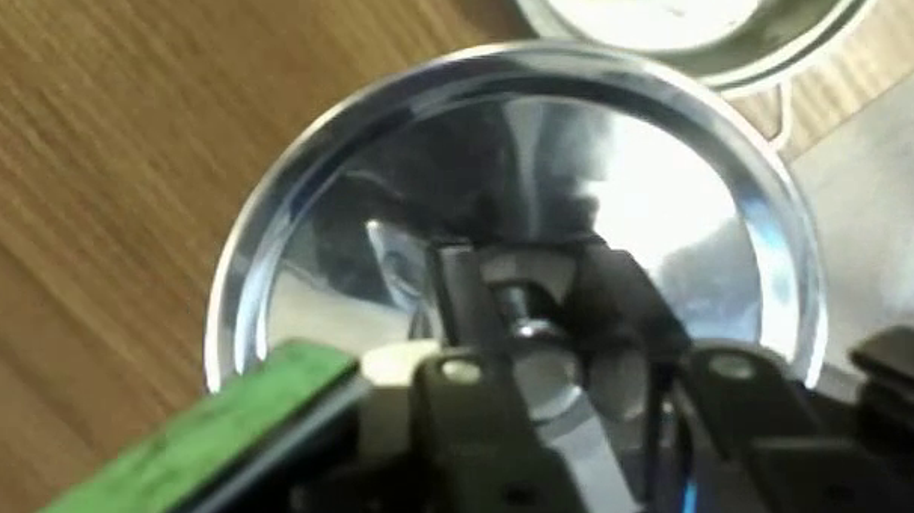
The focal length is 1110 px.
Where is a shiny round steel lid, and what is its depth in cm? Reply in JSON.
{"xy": [530, 142], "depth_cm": 17.3}
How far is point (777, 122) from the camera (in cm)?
28.8
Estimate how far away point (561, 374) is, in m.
0.135
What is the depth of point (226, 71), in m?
0.289
